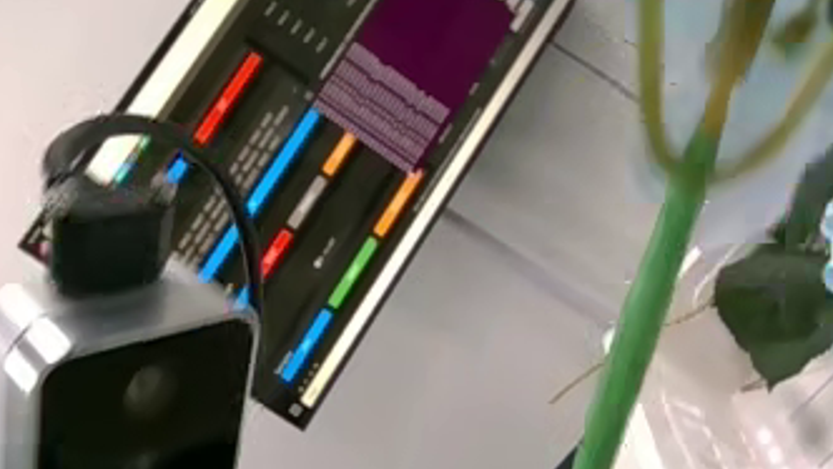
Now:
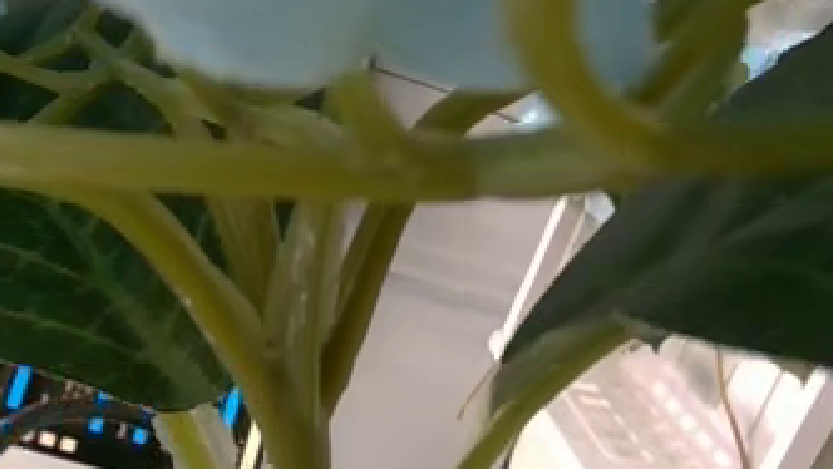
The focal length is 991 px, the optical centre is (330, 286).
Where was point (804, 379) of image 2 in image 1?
out of view
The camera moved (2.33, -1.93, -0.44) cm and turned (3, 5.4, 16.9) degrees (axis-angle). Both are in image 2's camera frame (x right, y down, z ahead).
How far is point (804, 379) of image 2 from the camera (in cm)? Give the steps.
In image 1: out of view, so can't triangulate
Depth by eye ~ 60.4 cm
